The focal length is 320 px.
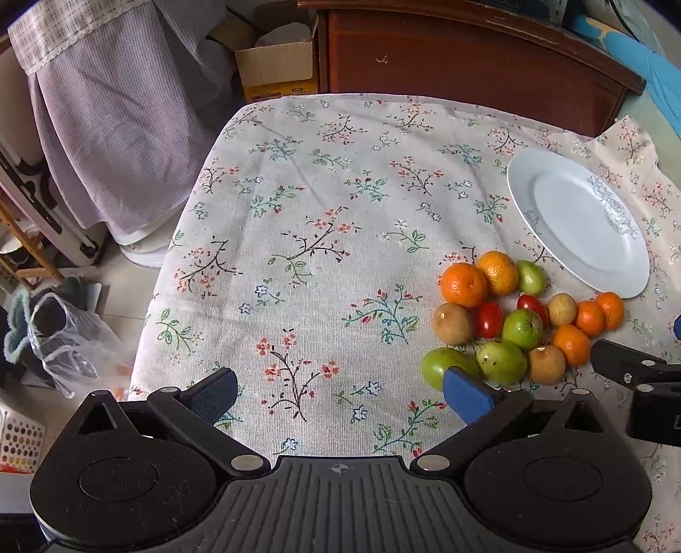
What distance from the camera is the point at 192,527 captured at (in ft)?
0.128

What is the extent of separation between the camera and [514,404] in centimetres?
8.2

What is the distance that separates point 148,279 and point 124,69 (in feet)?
1.512

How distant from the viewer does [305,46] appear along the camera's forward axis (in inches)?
15.03

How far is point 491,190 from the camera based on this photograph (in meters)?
0.283

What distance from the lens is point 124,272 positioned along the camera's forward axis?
63.5 centimetres

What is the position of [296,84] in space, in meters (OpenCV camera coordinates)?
(-0.076, -0.350, 0.445)

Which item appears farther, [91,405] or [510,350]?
[510,350]

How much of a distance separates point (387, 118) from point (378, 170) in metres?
0.106

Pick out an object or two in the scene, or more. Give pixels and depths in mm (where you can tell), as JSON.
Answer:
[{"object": "purple cloth", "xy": [107, 141], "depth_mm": 366}, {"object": "plastic bag", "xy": [64, 340]}, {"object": "plate", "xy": [583, 230], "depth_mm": 259}, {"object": "cardboard box", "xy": [277, 68], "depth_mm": 409}]

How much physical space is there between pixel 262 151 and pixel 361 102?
149mm

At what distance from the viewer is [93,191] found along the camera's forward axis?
0.400 metres

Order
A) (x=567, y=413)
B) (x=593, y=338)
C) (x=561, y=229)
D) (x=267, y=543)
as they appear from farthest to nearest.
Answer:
1. (x=561, y=229)
2. (x=593, y=338)
3. (x=567, y=413)
4. (x=267, y=543)

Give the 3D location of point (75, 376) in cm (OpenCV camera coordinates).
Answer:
(-42.4, 13.3, 35.9)

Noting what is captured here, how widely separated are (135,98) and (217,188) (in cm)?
28.4

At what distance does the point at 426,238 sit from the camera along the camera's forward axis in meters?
0.249

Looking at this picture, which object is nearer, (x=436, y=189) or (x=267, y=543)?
(x=267, y=543)

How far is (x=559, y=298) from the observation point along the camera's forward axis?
198 mm
